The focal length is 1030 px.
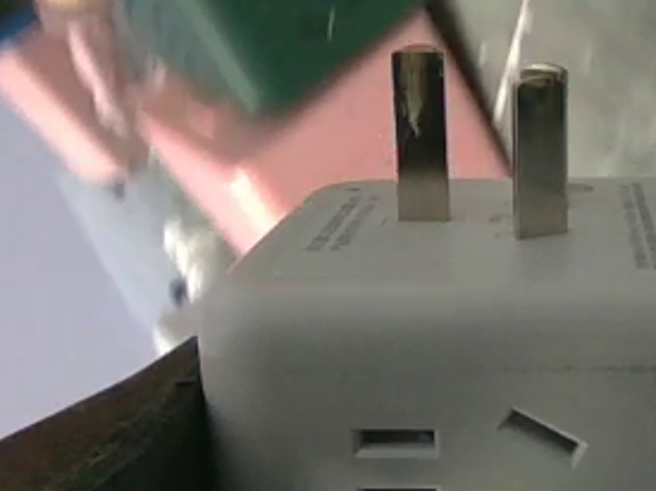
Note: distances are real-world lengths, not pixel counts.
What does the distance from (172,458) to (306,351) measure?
1.7 centimetres

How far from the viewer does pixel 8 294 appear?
2.526ft

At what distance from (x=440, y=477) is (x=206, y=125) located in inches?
6.08

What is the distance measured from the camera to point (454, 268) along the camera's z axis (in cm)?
10.6

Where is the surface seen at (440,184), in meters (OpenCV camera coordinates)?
(0.014, -0.007, 0.124)

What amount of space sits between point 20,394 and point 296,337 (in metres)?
0.671

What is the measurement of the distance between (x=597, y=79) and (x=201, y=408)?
0.426 feet

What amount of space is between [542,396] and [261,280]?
0.031 meters

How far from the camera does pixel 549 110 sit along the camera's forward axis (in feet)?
0.377

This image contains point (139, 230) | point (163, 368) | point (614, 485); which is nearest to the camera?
point (614, 485)

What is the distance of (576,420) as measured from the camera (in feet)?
0.322

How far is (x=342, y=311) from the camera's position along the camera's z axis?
0.103 m

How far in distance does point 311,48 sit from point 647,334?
0.469ft

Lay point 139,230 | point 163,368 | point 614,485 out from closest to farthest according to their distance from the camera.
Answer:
point 614,485
point 163,368
point 139,230

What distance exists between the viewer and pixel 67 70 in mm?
492

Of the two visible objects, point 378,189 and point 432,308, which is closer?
point 432,308

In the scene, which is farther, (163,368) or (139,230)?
(139,230)

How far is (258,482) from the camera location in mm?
109

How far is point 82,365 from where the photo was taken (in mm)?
748

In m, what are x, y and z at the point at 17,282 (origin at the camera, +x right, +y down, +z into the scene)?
(-0.208, 0.025, 0.774)

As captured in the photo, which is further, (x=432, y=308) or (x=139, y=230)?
(x=139, y=230)

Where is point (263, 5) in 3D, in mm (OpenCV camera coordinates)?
(-12, -49, 216)

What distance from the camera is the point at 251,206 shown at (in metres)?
0.234
